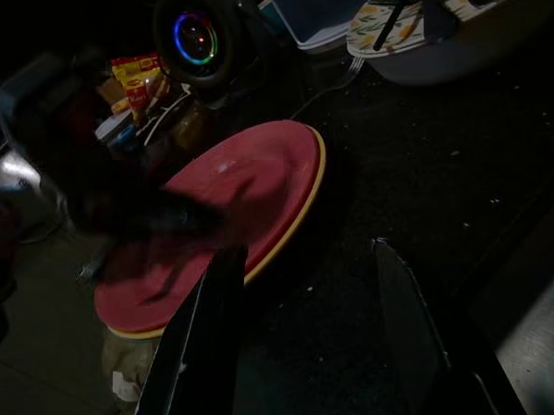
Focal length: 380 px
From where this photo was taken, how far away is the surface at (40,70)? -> 21.0 centimetres.
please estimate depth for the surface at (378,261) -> 11.1 centimetres.
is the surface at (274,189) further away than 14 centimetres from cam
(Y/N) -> Y.
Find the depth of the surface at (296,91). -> 44.2 centimetres.
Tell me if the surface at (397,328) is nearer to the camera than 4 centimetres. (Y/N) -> N.
